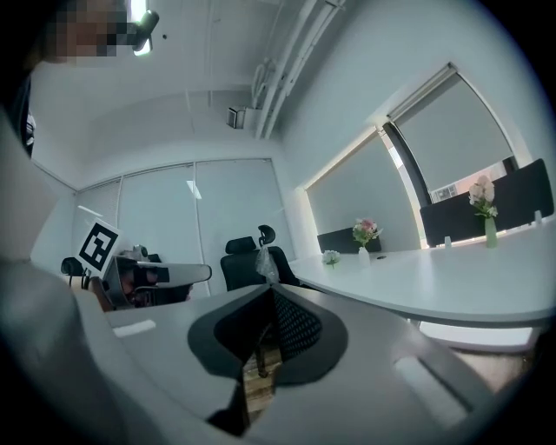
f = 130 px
camera depth of the small white vase @ (362, 255): 0.71 metres
distance from point (346, 245) to point (194, 262): 1.63 metres
additional distance point (251, 208) beyond point (194, 262): 0.39 metres
